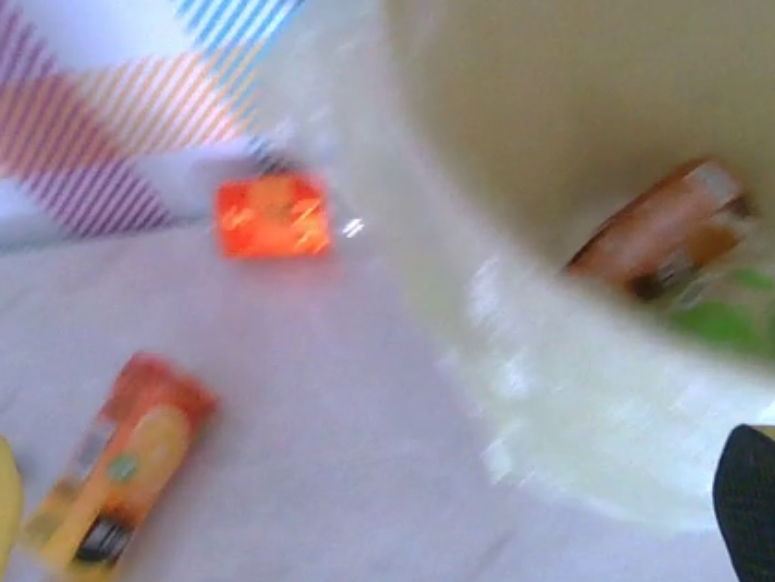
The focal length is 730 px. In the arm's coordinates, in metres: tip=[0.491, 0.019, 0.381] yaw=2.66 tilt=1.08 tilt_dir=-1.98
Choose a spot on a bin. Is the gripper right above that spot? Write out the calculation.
Bin: at (567, 361)
Spot straight below the gripper: below the picture
Gap right in the picture ≈ 0.039 m
Gap up in the picture ≈ 0.044 m
Picture right, in the arm's axes = (cos(yaw), sin(yaw)) = (cos(2.66), sin(2.66)) = (-0.886, 0.463)
Picture up, in the arm's axes = (-sin(yaw), cos(yaw)) = (-0.463, -0.886)
Move = gap right * picture right + gap up * picture up = 0.039 * (-0.886, 0.463) + 0.044 * (-0.463, -0.886) = (-0.055, -0.021) m
Goal = tip + move = (0.491, 0.019) + (-0.055, -0.021) = (0.436, -0.002) m
Distance to move = sqrt((-0.055)^2 + (-0.021)^2) = 0.059 m
Lined up (within 0.02 m)? 0.059 >= 0.02, so no
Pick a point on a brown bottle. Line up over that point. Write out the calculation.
Brown bottle: at (669, 221)
Spot straight below the gripper: below the picture
Gap right in the picture ≈ 0.144 m
Gap up in the picture ≈ 0.212 m
Picture right, in the arm's axes = (cos(yaw), sin(yaw)) = (cos(2.66), sin(2.66)) = (-0.886, 0.463)
Picture up, in the arm's axes = (-sin(yaw), cos(yaw)) = (-0.463, -0.886)
Move = gap right * picture right + gap up * picture up = 0.144 * (-0.886, 0.463) + 0.212 * (-0.463, -0.886) = (-0.226, -0.121) m
Goal = tip + move = (0.491, 0.019) + (-0.226, -0.121) = (0.265, -0.102) m
Distance to move = sqrt((-0.226)^2 + (-0.121)^2) = 0.256 m
Lined up already (within 0.02 m)? 0.256 >= 0.02, so no
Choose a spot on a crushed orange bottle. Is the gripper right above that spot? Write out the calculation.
Crushed orange bottle: at (275, 218)
Spot straight below the gripper: below the picture
Gap right in the picture ≈ -0.103 m
Gap up in the picture ≈ 0.246 m
Picture right, in the arm's axes = (cos(yaw), sin(yaw)) = (cos(2.66), sin(2.66)) = (-0.886, 0.463)
Picture up, in the arm's axes = (-sin(yaw), cos(yaw)) = (-0.463, -0.886)
Move = gap right * picture right + gap up * picture up = -0.103 * (-0.886, 0.463) + 0.246 * (-0.463, -0.886) = (-0.023, -0.266) m
Goal = tip + move = (0.491, 0.019) + (-0.023, -0.266) = (0.468, -0.247) m
Distance to move = sqrt((-0.023)^2 + (-0.266)^2) = 0.267 m
Lined up (within 0.02 m)? 0.267 >= 0.02, so no
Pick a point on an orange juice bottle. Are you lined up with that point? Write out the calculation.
Orange juice bottle: at (127, 459)
Spot straight below the gripper: below the picture
Gap right in the picture ≈ -0.183 m
Gap up in the picture ≈ 0.093 m
Picture right, in the arm's axes = (cos(yaw), sin(yaw)) = (cos(2.66), sin(2.66)) = (-0.886, 0.463)
Picture up, in the arm's axes = (-sin(yaw), cos(yaw)) = (-0.463, -0.886)
Move = gap right * picture right + gap up * picture up = -0.183 * (-0.886, 0.463) + 0.093 * (-0.463, -0.886) = (0.119, -0.167) m
Goal = tip + move = (0.491, 0.019) + (0.119, -0.167) = (0.610, -0.148) m
Distance to move = sqrt(0.119^2 + (-0.167)^2) = 0.205 m
Lined up (within 0.02 m)? 0.205 >= 0.02, so no
